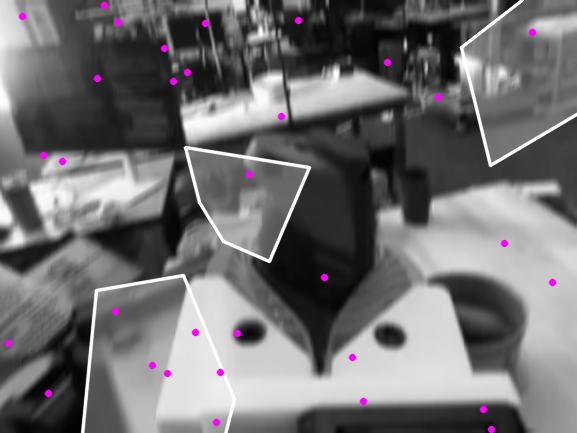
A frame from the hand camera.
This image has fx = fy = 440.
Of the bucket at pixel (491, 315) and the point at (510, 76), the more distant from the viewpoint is the point at (510, 76).
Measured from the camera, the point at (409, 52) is 162.1in away.
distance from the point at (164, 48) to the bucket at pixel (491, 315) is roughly 46.2in
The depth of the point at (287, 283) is 6.4in.
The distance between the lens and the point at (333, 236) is 6.0in.
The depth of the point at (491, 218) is 34.2in.
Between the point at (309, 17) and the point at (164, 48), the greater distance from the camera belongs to the point at (309, 17).
